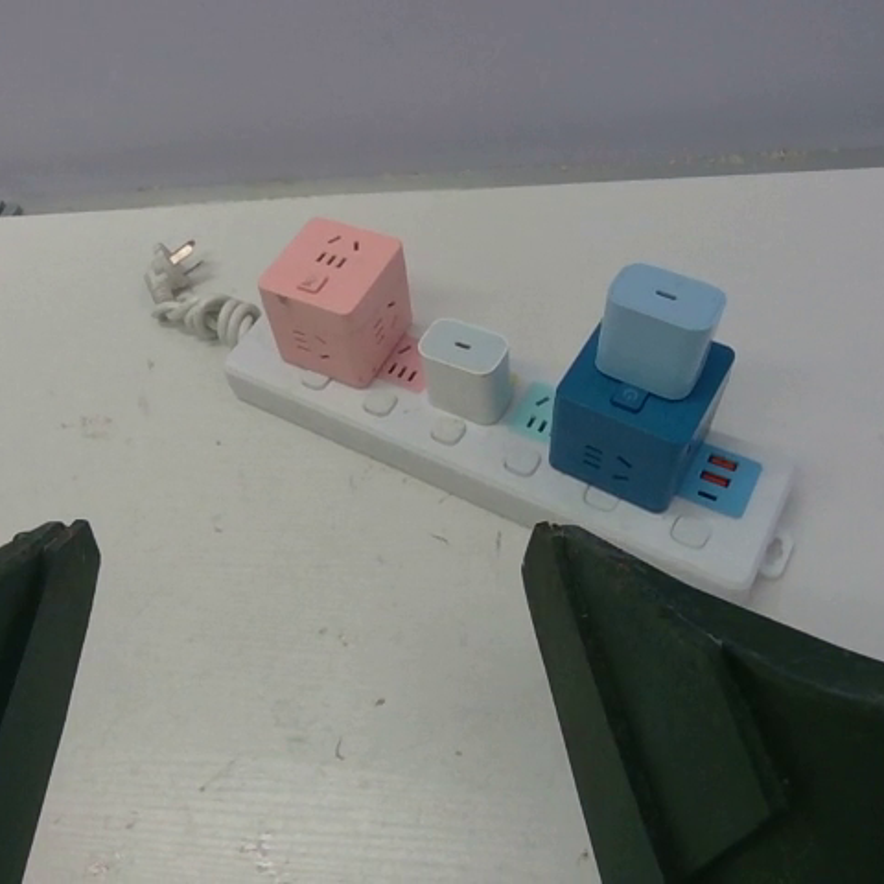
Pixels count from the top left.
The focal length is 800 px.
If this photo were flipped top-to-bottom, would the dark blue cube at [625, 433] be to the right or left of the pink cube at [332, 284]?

right

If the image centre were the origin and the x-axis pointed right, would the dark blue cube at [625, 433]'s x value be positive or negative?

positive

